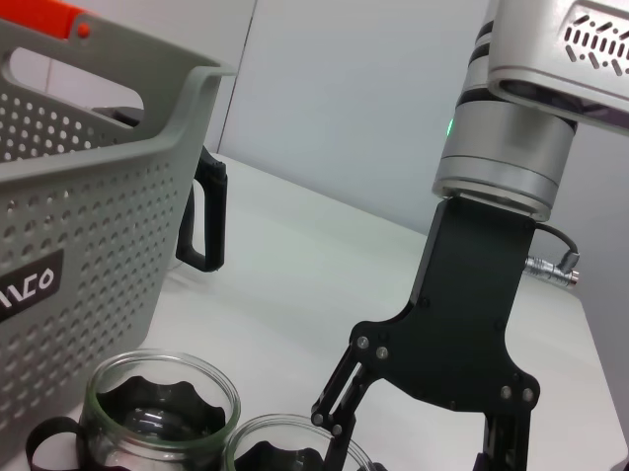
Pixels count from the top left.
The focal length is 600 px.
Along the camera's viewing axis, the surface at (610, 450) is 0.474 metres out.
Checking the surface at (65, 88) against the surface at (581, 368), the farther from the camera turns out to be the surface at (65, 88).
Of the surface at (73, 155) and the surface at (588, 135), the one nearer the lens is the surface at (73, 155).
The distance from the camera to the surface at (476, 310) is 0.265 metres.
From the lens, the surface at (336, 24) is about 0.854 metres away.
